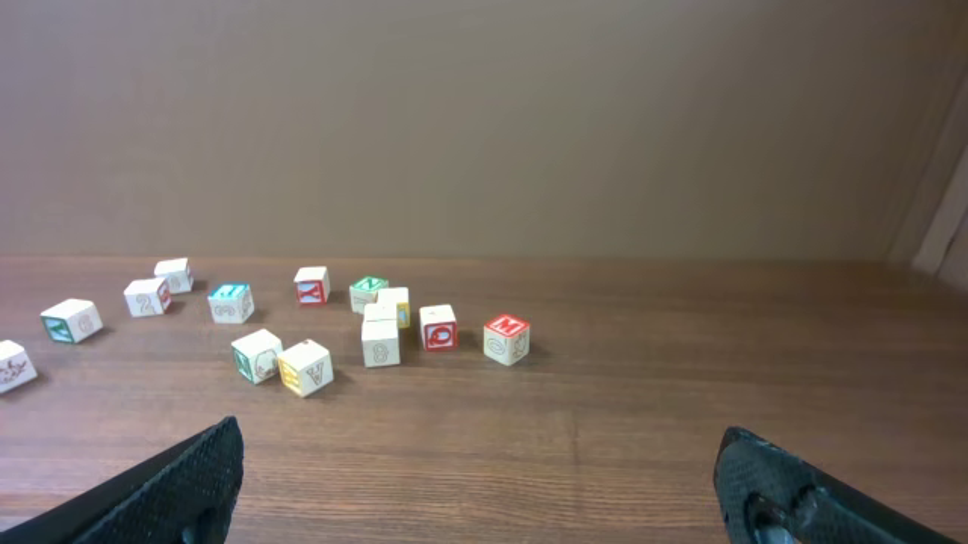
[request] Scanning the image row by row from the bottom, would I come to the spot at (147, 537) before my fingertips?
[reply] Yes.
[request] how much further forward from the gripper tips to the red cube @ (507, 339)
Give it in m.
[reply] The red cube @ (507, 339): 0.282 m.
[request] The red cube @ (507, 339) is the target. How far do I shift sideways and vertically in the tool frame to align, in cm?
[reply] You'd move 2.2 cm to the right and 15.4 cm down.
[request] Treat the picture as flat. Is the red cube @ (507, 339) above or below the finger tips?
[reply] In the picture, the red cube @ (507, 339) is above the finger tips.
